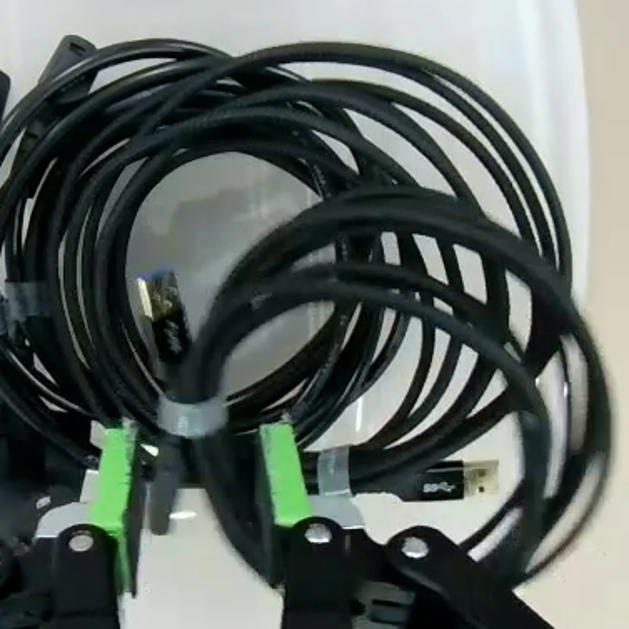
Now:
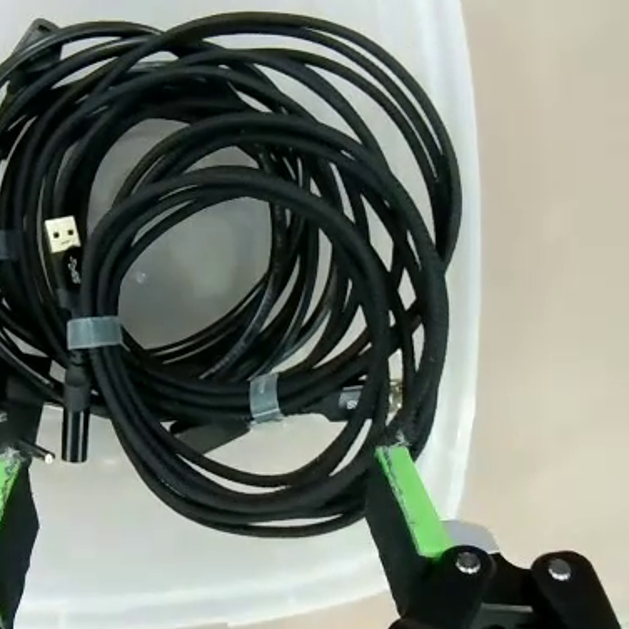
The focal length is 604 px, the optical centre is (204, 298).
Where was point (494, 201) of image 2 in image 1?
hidden
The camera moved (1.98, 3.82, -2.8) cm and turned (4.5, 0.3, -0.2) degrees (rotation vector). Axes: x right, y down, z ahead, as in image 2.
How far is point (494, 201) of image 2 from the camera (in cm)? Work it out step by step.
Same point in image 1: hidden, so can't triangulate
Depth by eye: about 30.8 cm
